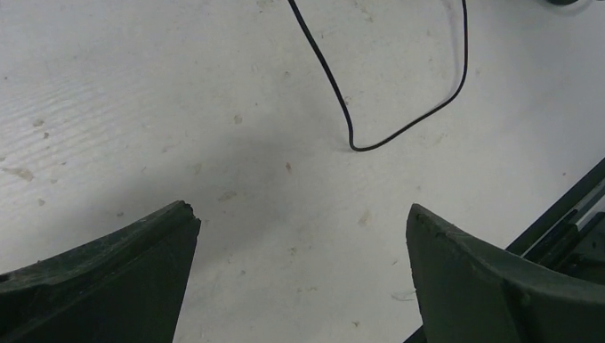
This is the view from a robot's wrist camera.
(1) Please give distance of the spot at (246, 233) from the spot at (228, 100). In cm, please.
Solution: 7.8 cm.
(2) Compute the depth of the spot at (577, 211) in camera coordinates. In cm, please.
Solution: 38.8 cm.
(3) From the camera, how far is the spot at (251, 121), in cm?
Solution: 23.0 cm.
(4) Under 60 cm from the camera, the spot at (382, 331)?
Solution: Yes.
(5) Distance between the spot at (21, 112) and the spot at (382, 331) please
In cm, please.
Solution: 25.2 cm.
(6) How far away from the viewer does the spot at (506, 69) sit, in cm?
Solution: 33.6 cm.
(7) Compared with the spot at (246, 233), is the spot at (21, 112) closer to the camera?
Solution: Yes.
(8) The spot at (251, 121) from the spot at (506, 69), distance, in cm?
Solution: 24.6 cm.
